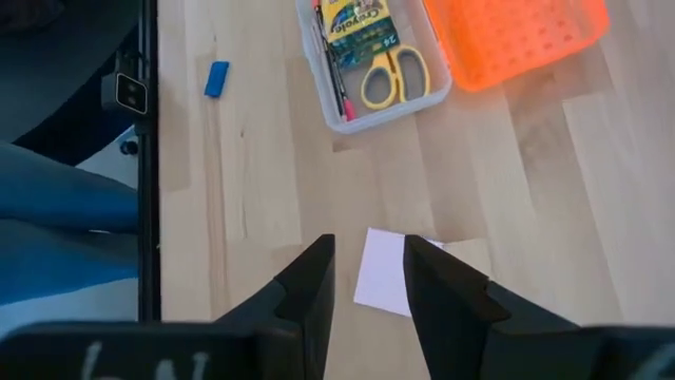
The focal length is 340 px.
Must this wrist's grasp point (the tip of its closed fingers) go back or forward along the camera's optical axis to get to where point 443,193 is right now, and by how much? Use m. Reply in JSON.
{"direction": "forward", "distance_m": 0.237}

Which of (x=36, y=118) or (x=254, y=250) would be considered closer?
(x=254, y=250)

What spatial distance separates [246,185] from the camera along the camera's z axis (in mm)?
405

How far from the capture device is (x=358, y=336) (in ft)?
1.122

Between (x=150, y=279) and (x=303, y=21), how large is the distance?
365 millimetres

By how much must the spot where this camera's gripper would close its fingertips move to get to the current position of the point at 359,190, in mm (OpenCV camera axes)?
(14, -17, 260)

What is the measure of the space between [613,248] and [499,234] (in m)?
0.094

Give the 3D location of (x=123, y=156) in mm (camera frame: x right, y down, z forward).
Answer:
(-764, -118, 1223)

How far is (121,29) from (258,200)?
0.652 m

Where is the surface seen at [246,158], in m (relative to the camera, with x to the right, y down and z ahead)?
(-0.108, -0.037, 0.412)

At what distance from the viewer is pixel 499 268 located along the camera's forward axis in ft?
1.052

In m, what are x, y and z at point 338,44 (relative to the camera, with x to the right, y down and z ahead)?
(0.002, -0.158, 0.374)

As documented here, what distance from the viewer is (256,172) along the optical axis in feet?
1.326

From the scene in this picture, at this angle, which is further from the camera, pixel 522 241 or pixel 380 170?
pixel 380 170

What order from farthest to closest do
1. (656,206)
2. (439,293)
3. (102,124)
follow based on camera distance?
(102,124)
(656,206)
(439,293)

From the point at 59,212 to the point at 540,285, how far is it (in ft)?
3.248

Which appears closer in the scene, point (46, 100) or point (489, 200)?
point (489, 200)

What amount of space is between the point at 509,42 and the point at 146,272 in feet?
1.599

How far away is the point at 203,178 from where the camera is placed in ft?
1.386

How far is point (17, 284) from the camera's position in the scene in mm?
714

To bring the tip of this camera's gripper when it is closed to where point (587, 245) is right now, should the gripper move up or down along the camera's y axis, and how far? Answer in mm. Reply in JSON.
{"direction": "down", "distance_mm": 32}

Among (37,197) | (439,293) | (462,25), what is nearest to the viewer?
(439,293)

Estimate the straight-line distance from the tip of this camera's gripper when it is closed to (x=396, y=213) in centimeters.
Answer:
25.1

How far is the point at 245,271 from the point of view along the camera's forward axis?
38.6 cm

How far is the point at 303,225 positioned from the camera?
1.240 feet

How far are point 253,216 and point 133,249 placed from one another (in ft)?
2.658

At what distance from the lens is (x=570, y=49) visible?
12.58 inches
